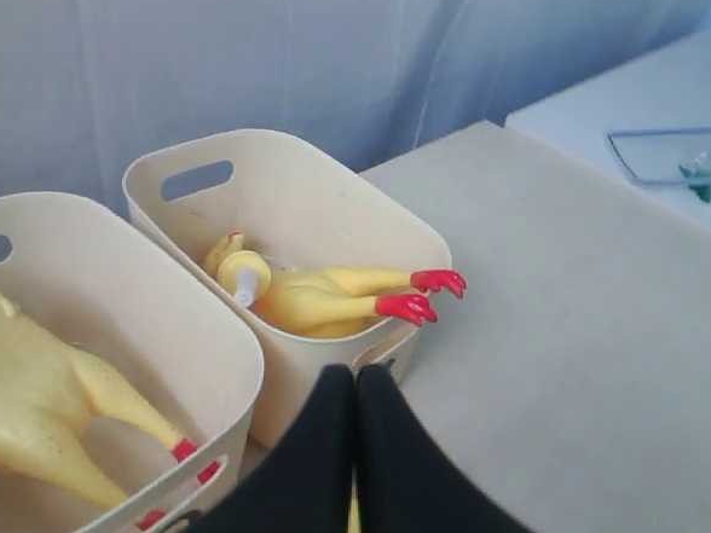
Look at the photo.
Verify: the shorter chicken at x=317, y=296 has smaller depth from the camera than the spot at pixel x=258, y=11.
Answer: yes
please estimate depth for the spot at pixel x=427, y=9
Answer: 89.0 cm
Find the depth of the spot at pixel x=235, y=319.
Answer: 36.7 cm
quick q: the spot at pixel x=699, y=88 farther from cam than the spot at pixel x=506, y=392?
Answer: yes
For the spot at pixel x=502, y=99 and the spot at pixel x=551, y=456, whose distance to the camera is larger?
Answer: the spot at pixel x=502, y=99
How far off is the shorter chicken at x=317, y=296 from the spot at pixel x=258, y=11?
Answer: 42.0 cm
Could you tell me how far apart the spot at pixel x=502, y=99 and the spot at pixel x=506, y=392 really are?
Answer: 79.3 cm
